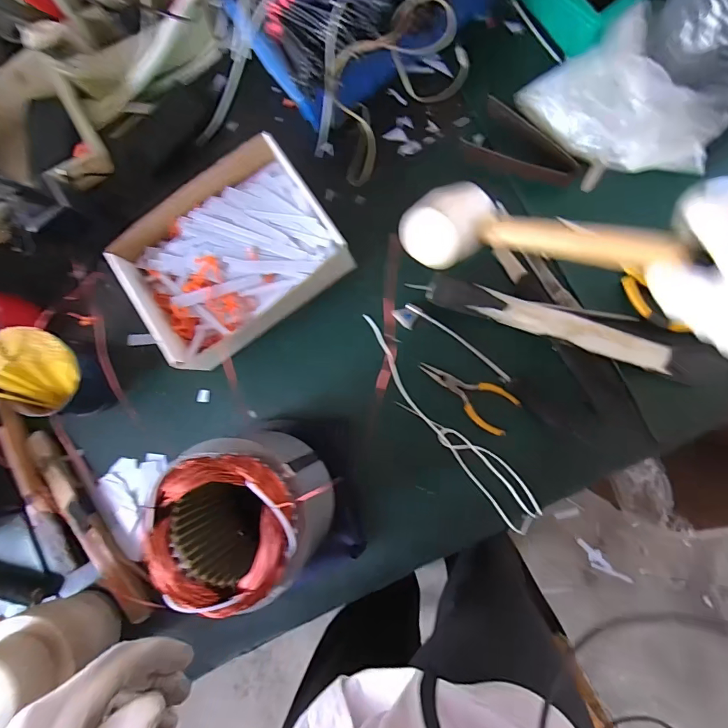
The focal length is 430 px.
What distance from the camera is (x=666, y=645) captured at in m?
1.154

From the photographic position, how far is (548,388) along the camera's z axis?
1.648ft

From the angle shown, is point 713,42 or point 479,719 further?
point 713,42

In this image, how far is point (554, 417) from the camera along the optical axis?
50.0cm

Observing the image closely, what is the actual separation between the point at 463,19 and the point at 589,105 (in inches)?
8.56

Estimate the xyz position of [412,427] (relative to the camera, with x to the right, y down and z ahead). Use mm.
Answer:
(59, 77, 529)

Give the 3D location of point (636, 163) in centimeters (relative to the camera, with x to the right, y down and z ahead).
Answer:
(31.9, -23.4, 50.9)

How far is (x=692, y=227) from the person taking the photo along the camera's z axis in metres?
0.242

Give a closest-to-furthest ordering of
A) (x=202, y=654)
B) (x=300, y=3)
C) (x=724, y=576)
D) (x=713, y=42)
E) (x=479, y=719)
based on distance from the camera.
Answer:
1. (x=479, y=719)
2. (x=713, y=42)
3. (x=300, y=3)
4. (x=202, y=654)
5. (x=724, y=576)

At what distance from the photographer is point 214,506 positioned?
46.4 centimetres

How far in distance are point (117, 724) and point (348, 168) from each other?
1.877 ft

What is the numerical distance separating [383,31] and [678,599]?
144.1 cm

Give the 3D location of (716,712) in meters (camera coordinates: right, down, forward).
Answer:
(0.923, 0.912, 1.137)

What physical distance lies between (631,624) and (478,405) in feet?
3.596

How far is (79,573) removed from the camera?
1.945 feet

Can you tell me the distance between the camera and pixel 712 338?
0.759 feet

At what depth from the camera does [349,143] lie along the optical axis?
583 mm

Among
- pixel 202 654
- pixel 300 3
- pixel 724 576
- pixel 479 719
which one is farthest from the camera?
pixel 724 576

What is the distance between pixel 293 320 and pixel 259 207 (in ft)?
0.472

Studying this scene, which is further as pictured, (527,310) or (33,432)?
(33,432)

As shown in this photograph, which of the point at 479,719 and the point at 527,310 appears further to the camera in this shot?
the point at 527,310

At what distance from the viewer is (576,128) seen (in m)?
0.496

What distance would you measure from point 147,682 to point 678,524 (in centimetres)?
85.2
